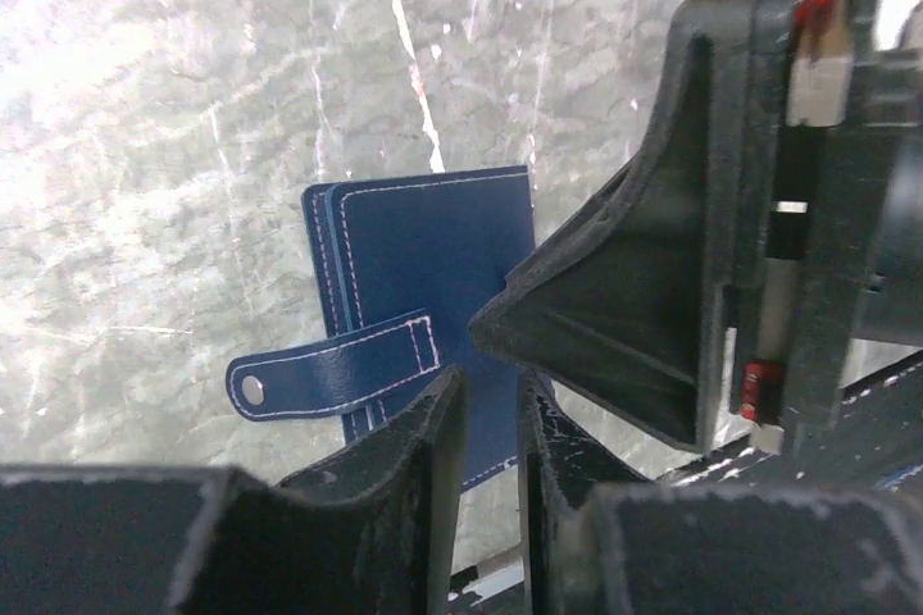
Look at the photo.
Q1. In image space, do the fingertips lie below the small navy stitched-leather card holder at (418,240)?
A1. Yes

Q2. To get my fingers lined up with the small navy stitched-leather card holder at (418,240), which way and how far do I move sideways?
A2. 24 mm to the left

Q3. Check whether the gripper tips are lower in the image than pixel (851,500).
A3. No

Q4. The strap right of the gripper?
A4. No

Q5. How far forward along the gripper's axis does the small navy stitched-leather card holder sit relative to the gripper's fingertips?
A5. Approx. 44 mm

